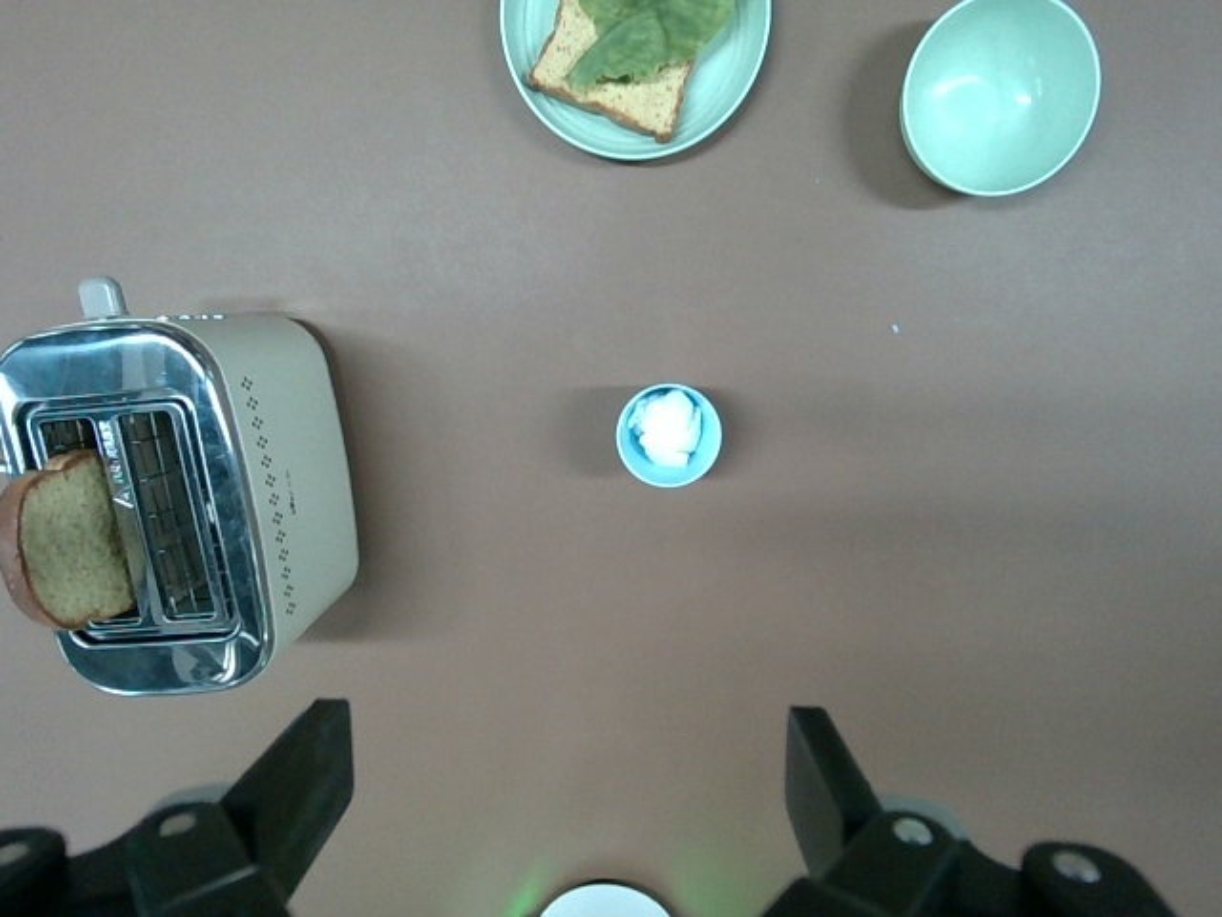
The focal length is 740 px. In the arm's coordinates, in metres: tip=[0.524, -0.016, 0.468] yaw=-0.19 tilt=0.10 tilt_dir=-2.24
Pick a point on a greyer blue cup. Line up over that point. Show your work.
Greyer blue cup: at (669, 436)
Going straight down, the gripper lands at: (627, 456)
Error right in the image ≈ 0.034 m
Error up in the image ≈ 0.011 m
Image right, in the arm's axes = (cos(yaw), sin(yaw)) = (cos(-0.19), sin(-0.19)) = (0.982, -0.189)
Image up, in the arm's axes = (-sin(yaw), cos(yaw)) = (0.189, 0.982)
Move = error right × image right + error up × image up = 0.034 × (0.982, -0.189) + 0.011 × (0.189, 0.982) = (0.035, 0.004) m
Target = tip + move = (0.524, -0.016) + (0.035, 0.004) = (0.559, -0.012) m
Length of the move = √(0.035² + 0.004²) = 0.035 m
Lined up before the move (within 0.02 m)? 0.035 ≥ 0.02, so no
